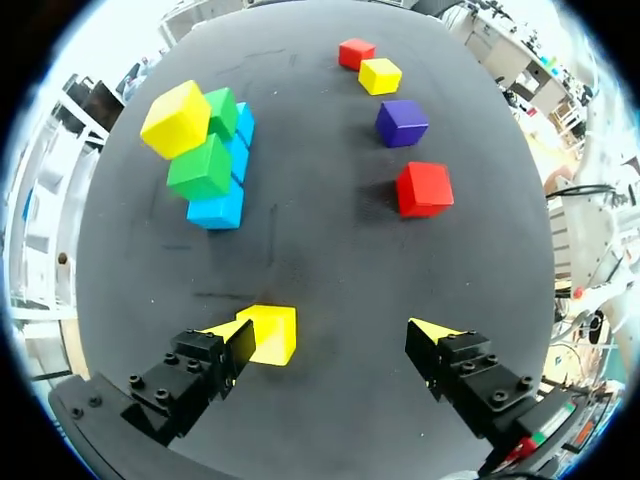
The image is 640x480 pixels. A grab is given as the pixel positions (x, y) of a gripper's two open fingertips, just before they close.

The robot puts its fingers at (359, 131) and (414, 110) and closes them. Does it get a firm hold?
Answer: Yes

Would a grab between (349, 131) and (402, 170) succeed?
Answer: No

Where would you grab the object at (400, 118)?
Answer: [[370, 131], [425, 134]]

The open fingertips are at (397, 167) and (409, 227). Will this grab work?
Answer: Yes

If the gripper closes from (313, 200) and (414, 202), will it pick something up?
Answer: No

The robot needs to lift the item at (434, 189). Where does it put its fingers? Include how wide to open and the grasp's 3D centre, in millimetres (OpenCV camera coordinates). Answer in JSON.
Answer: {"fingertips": [[372, 200], [457, 204]], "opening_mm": 74, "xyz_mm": [67, -32, 145]}

